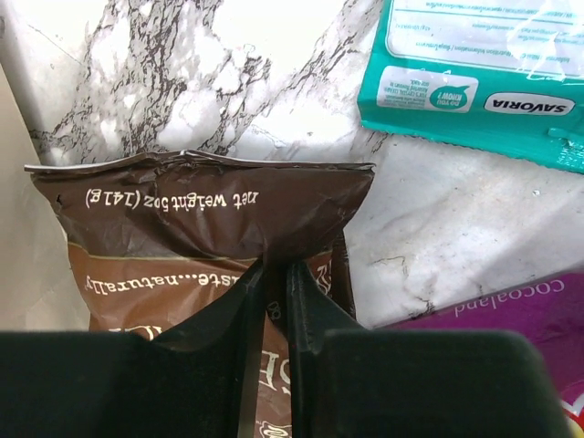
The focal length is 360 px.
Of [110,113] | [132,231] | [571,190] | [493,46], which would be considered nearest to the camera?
[493,46]

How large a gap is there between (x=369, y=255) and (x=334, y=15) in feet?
0.332

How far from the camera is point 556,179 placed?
132 mm

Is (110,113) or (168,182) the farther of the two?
(110,113)

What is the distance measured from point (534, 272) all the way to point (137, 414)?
0.164m

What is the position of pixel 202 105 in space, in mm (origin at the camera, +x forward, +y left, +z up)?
(162, 42, 54)

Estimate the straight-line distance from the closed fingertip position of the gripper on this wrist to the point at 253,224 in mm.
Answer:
23

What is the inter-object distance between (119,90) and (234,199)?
8.7 centimetres

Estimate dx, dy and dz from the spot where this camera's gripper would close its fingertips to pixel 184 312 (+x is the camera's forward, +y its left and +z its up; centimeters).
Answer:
(1.0, 4.2, -2.1)

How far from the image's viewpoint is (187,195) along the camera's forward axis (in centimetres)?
14.8

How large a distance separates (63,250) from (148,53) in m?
0.131

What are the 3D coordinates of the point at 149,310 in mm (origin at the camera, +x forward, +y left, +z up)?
(163, 67, -40)

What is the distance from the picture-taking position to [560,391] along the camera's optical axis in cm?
10.8

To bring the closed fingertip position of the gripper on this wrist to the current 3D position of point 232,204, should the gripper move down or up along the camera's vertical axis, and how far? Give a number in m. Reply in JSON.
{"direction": "up", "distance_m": 0.026}

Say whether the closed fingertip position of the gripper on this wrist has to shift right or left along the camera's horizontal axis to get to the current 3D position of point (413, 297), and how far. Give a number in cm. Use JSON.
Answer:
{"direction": "right", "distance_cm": 6.4}

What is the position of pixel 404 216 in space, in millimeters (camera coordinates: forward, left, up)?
(156, -48, 3)

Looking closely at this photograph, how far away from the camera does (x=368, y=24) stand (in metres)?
0.130

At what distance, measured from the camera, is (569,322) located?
126mm

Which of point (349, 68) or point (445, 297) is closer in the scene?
point (349, 68)

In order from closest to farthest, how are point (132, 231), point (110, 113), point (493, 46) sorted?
1. point (493, 46)
2. point (132, 231)
3. point (110, 113)

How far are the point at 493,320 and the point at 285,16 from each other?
147 millimetres

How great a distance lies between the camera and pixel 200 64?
0.506 feet

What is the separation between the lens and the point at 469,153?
13.8 centimetres

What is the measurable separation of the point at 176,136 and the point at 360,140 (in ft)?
0.290

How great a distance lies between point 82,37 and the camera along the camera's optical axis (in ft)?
0.543

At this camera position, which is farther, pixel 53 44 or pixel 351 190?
pixel 53 44

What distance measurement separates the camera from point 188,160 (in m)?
0.154
